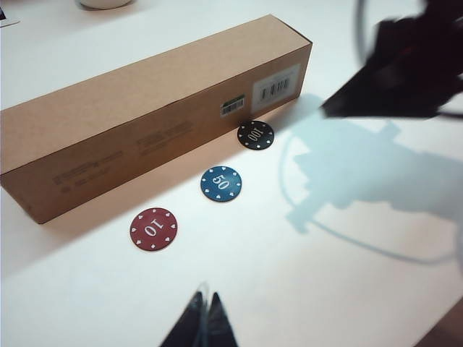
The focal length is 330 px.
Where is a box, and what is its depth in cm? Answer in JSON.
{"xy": [82, 139], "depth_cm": 24.1}
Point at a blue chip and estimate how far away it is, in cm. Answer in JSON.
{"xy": [221, 182], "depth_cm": 30.4}
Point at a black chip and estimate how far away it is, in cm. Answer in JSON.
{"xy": [256, 135], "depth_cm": 33.9}
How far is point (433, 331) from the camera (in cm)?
24.0
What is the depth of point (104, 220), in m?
0.278
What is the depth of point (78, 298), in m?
0.242
